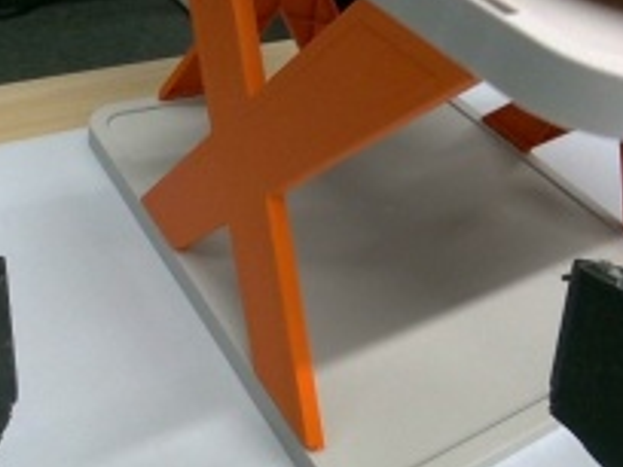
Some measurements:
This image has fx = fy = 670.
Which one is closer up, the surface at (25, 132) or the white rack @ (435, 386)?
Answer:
white rack @ (435, 386)
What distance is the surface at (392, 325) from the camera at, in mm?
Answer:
294
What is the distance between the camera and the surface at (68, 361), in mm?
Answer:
250
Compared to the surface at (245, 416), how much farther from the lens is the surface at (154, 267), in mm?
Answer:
46
